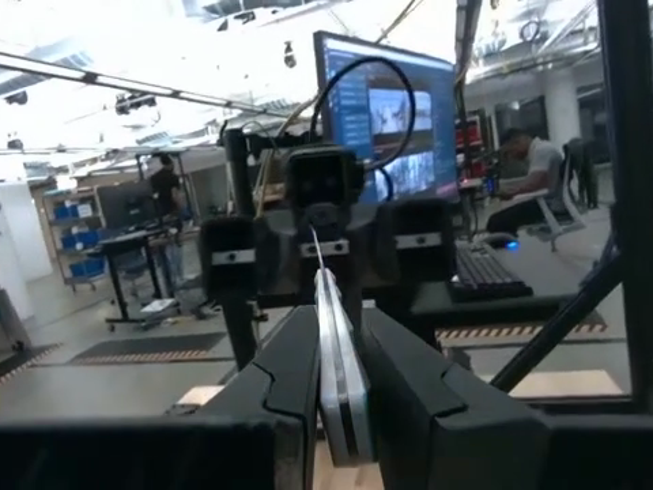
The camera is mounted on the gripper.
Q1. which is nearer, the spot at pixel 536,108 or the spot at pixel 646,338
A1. the spot at pixel 646,338

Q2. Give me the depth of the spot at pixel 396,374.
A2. approx. 76 mm

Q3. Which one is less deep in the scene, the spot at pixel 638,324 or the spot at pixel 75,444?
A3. the spot at pixel 75,444

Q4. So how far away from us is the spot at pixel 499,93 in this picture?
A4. approx. 4778 mm

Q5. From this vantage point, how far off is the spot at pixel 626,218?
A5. approx. 507 mm

